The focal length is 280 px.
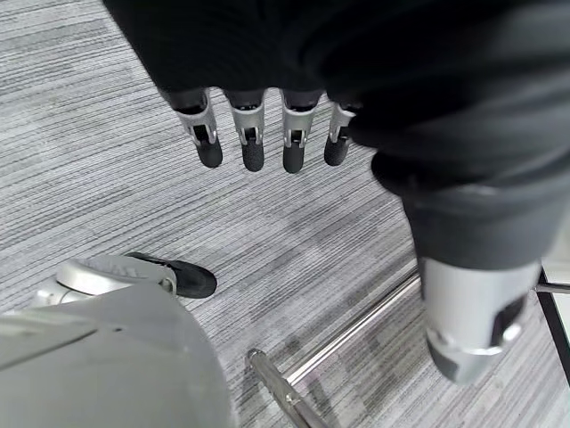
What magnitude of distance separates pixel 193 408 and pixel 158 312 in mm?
87

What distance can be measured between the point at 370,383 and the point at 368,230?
1.286 ft

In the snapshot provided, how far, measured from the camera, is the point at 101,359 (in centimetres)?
12.0

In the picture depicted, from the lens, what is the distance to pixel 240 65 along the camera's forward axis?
0.07m

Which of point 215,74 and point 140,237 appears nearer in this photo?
point 215,74

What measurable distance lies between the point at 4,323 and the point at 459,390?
1.03 metres

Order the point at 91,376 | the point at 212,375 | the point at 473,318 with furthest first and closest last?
the point at 212,375 → the point at 91,376 → the point at 473,318

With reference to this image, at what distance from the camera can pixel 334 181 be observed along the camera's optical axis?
71.5cm

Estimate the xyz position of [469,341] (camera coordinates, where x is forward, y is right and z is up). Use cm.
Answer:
(7.1, 4.6, -2.9)

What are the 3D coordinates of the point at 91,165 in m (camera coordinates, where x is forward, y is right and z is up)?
(0.527, -0.376, 0.121)

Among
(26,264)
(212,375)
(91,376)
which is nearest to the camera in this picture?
(91,376)

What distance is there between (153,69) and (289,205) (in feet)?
1.94

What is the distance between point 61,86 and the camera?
0.52 m

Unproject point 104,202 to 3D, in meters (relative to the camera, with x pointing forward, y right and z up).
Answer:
(0.530, -0.353, 0.051)

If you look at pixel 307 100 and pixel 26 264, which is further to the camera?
pixel 26 264

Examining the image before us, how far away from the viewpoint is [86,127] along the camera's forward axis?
528 mm

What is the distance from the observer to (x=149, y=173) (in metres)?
0.56

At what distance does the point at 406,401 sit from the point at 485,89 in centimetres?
90.3

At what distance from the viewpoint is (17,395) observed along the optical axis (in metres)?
0.08

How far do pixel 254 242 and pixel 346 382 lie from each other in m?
0.41

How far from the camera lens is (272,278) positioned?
0.64 m

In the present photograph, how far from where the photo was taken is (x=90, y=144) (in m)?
0.53
